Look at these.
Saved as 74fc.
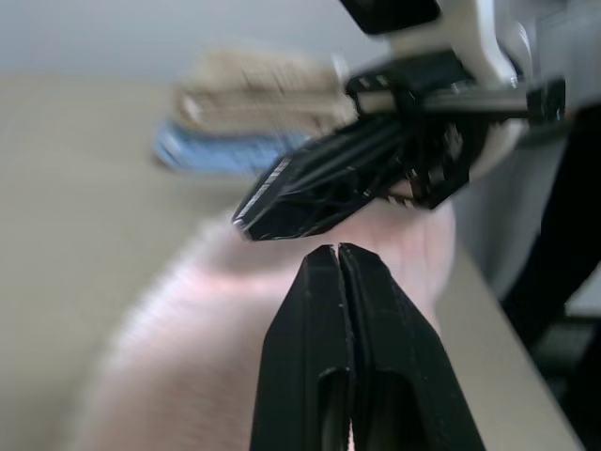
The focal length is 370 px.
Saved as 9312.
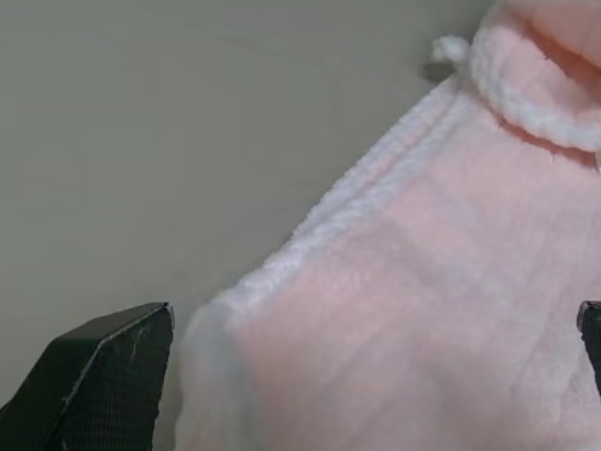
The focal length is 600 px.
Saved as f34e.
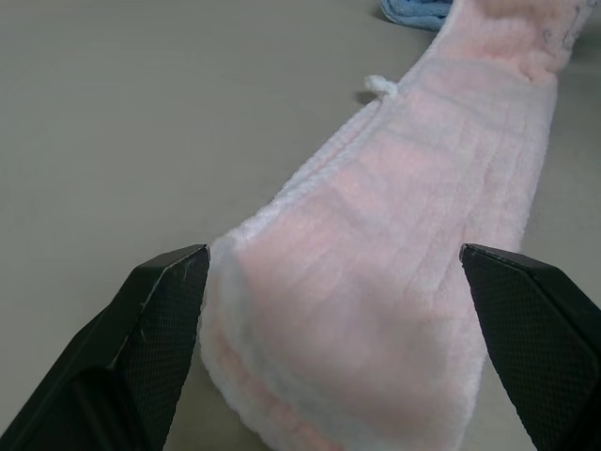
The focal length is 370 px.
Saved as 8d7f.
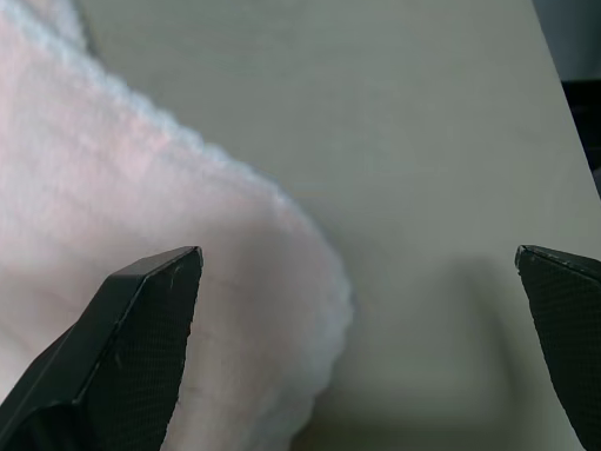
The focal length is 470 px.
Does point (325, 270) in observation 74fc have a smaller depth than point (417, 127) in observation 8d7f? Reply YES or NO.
YES

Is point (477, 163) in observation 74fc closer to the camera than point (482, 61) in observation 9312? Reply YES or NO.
YES

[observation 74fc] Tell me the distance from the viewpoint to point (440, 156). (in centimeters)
14.6

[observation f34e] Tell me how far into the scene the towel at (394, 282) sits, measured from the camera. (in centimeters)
15.0

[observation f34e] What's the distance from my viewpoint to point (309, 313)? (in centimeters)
13.8

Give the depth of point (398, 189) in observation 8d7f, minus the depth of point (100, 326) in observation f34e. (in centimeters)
6.9

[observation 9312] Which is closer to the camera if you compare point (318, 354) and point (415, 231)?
point (318, 354)

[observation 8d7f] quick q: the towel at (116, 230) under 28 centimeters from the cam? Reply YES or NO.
YES

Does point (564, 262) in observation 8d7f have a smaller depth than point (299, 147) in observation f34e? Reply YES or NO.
YES

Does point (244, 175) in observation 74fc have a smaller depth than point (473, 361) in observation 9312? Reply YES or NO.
NO

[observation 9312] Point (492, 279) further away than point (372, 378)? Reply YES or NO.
YES

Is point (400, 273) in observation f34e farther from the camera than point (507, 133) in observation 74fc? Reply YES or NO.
YES

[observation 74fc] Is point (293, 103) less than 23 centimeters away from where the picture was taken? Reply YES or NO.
NO

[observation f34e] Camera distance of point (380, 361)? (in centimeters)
12.9

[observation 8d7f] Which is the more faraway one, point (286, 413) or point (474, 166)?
point (474, 166)

